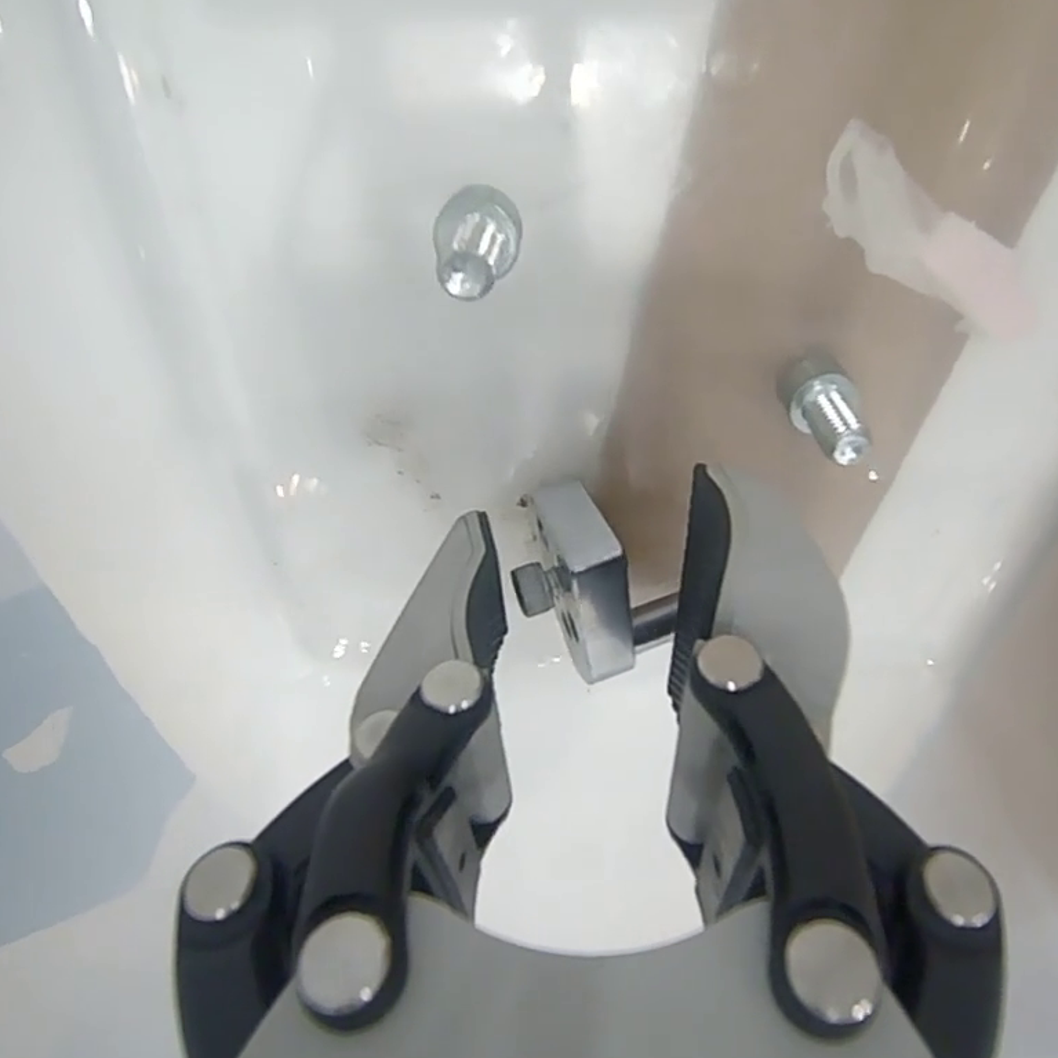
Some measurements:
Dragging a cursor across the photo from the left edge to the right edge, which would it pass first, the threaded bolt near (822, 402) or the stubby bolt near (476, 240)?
The stubby bolt.
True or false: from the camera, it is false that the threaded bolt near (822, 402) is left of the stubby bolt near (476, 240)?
True.
